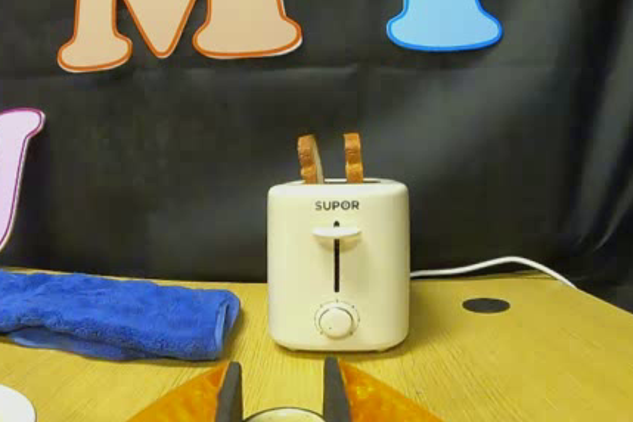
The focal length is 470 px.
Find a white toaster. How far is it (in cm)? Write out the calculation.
Position in the image: (335, 222)
Edges: (267, 264), (409, 264)
Span in the image = 409 - 267 = 142 px
Physical span ≈ 12.4 cm
Distance from the camera = focal length * physical span / span in the image = 470 * 12.4 / 142 = 41.0 cm
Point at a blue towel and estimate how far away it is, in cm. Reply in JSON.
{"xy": [86, 315], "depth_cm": 38.9}
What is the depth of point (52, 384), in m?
0.309
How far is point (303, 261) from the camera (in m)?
0.396
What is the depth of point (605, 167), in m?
0.556
